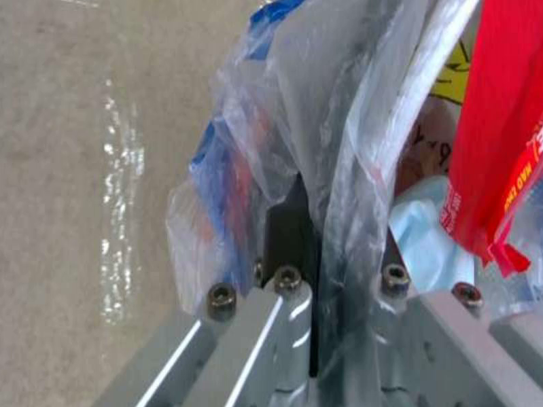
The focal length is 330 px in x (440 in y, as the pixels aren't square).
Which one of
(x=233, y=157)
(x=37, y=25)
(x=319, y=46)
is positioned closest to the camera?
(x=319, y=46)

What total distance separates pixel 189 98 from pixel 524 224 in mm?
368

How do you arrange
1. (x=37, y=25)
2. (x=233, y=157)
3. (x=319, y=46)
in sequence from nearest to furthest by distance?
(x=319, y=46), (x=233, y=157), (x=37, y=25)

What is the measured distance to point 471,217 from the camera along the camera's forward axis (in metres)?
0.138

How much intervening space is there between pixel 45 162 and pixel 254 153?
1.159ft

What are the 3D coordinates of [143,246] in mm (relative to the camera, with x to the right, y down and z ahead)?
(-158, 40, 418)

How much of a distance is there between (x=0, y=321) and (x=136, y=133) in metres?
0.214

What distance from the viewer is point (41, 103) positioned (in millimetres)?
383

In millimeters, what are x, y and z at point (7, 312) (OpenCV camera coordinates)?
(-294, 91, 382)

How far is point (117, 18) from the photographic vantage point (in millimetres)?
406

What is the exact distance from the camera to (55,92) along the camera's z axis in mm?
387

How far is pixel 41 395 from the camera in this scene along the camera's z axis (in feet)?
1.286

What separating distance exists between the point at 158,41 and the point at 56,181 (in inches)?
6.74

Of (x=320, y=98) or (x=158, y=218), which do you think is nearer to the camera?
(x=320, y=98)

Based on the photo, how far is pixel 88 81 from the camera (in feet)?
1.300

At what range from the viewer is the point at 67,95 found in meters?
0.390

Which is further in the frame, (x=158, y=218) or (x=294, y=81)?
(x=158, y=218)

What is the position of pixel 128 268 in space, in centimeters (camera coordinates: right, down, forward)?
(-17.4, 6.0, 41.5)

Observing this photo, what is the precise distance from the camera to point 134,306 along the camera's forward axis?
1.381 ft

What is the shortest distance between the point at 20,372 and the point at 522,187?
484 mm

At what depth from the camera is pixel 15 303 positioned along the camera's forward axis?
0.385m

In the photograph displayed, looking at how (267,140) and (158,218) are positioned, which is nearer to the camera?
(267,140)
